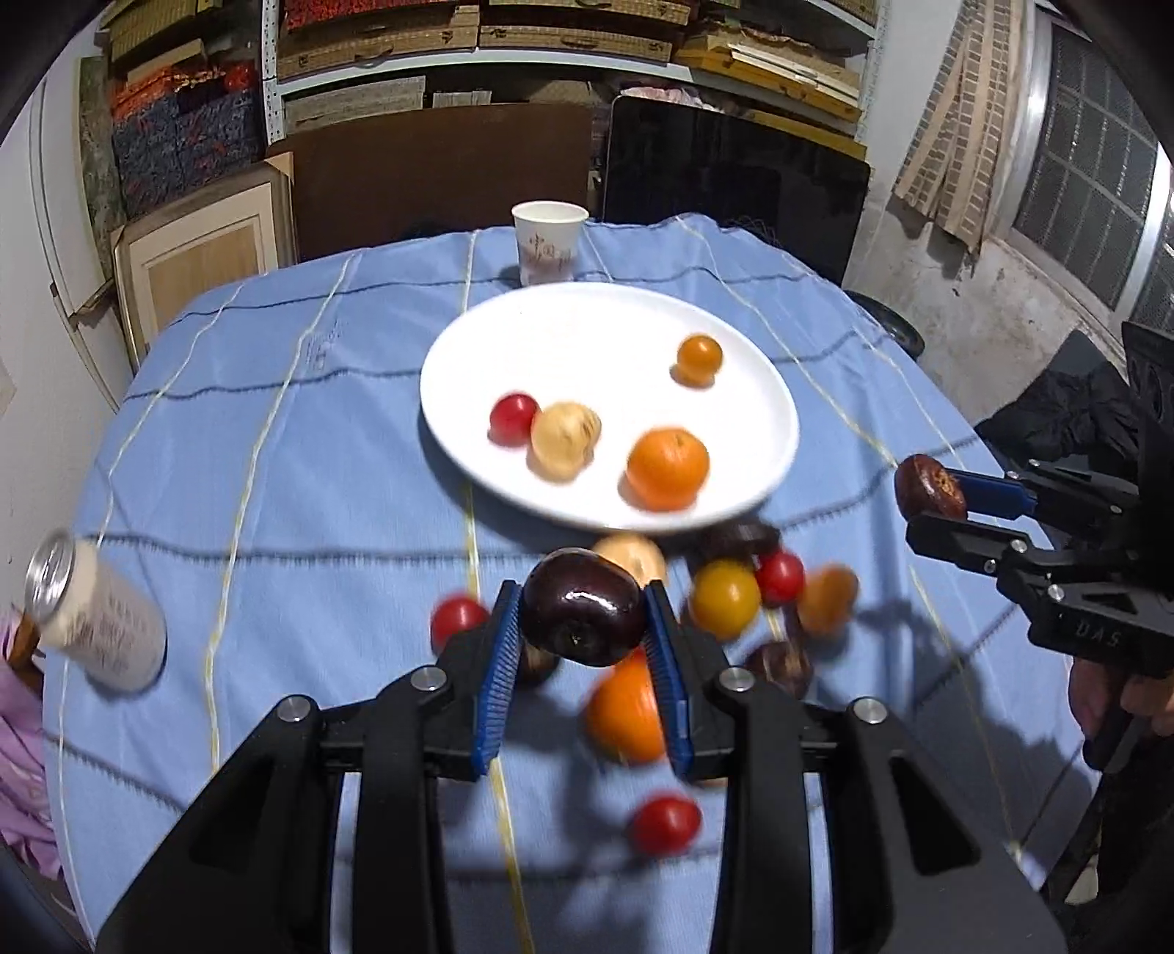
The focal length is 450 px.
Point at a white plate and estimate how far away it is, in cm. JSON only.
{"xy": [596, 346], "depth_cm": 36.2}
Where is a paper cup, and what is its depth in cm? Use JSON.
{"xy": [544, 227], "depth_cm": 36.4}
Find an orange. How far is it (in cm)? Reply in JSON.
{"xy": [666, 472], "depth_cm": 23.4}
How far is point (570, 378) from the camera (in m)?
0.332
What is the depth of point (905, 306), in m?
1.256
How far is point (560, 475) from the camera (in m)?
0.259
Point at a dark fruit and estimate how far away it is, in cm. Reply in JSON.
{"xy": [580, 610], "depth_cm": 10.5}
